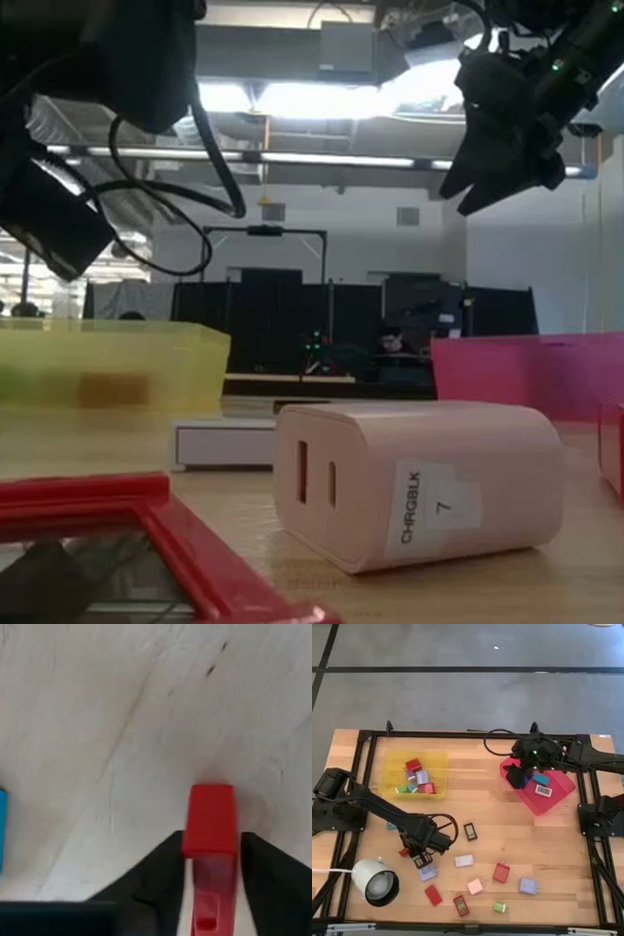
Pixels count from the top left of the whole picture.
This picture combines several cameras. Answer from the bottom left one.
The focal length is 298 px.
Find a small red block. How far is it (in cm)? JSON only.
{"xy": [211, 811], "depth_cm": 9.7}
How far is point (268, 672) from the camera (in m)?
0.09
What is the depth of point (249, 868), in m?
0.09
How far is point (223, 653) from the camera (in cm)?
8.7
